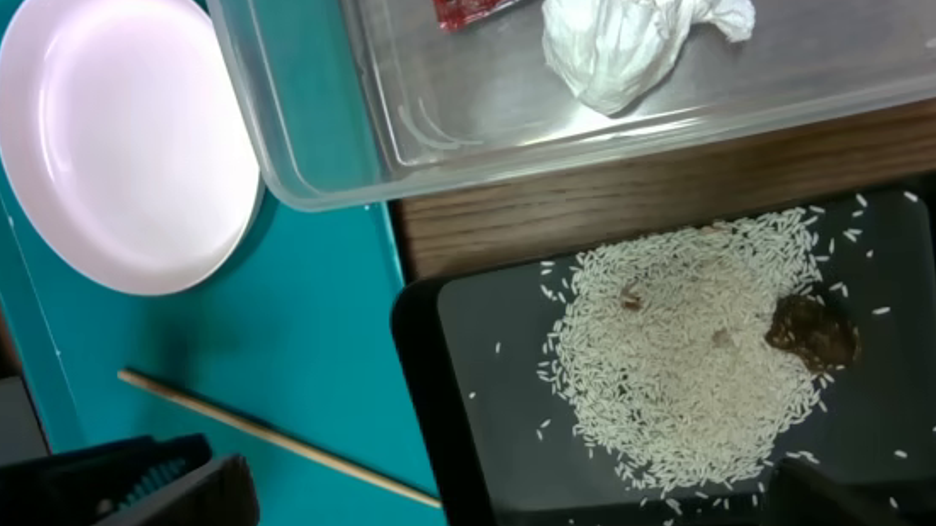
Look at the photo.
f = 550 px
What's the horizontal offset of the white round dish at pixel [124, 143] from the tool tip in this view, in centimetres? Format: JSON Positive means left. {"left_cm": 24.0}
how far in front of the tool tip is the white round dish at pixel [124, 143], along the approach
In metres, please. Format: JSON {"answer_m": 0.273}
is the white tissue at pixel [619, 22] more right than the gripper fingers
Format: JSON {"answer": true}
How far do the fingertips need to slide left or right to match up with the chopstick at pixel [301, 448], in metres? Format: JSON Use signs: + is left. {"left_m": 0.136}
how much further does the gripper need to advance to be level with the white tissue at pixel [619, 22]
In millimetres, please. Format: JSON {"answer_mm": 167}
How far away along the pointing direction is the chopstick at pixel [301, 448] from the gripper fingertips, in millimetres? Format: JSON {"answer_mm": 210}
